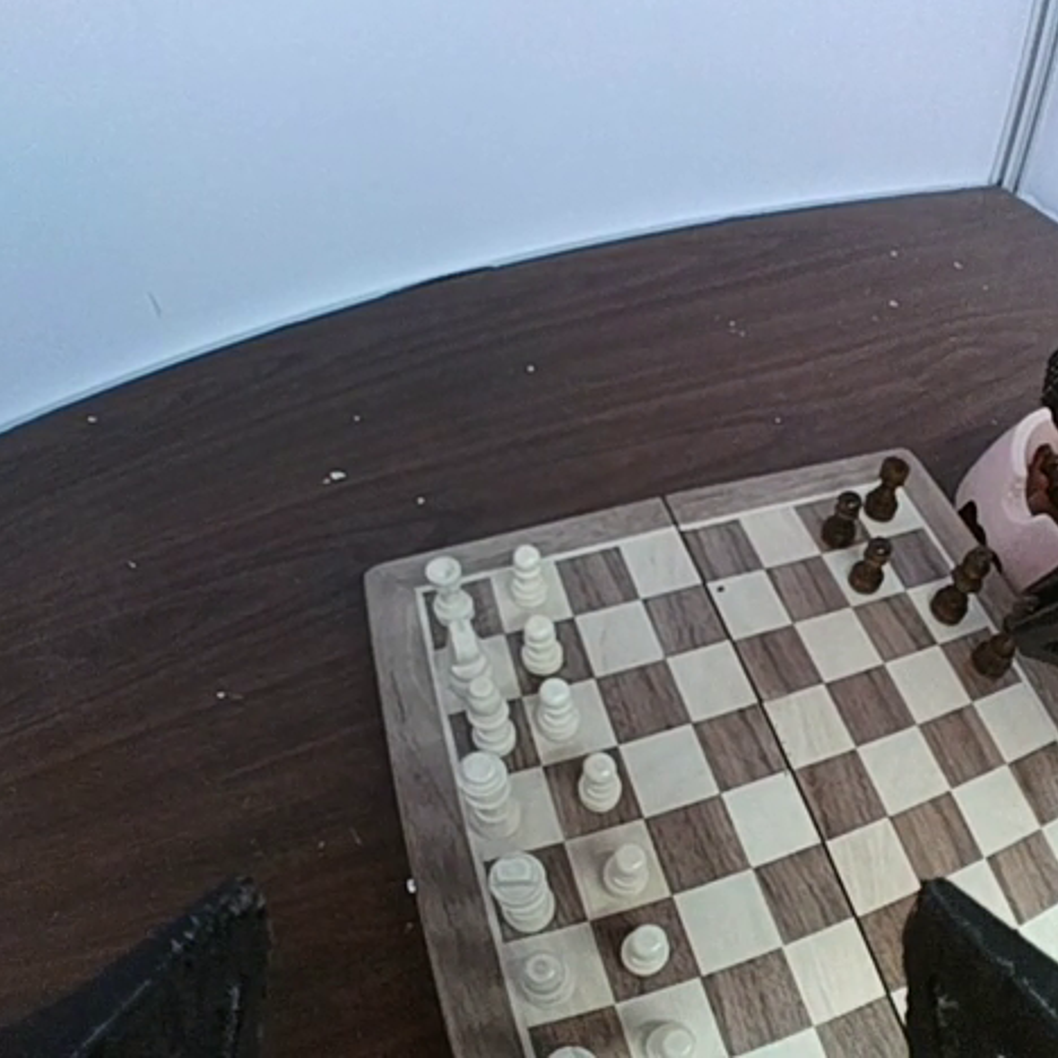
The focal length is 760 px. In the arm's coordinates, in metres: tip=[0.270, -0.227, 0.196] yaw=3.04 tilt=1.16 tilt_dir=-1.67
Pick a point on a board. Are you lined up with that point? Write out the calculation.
Board: pixel (810, 740)
Spot straight below the gripper: (585, 1031)
Error right in the picture ≈ 0.086 m
Error up in the picture ≈ 0.106 m
Picture right, in the arm's axes = (cos(yaw), sin(yaw)) = (cos(3.04), sin(3.04)) = (-0.995, 0.101)
Picture up, in the arm's axes = (-sin(yaw), cos(yaw)) = (-0.101, -0.995)
Move = error right · picture right + error up · picture up = 0.086 · (-0.995, 0.101) + 0.106 · (-0.101, -0.995) = (-0.096, -0.097) m
Target = tip + move = (0.270, -0.227) + (-0.096, -0.097) = (0.174, -0.324) m
Distance to move = √((-0.096)² + (-0.097)²) = 0.136 m
Lined up (within 0.02 m)? 0.136 ≥ 0.02, so no
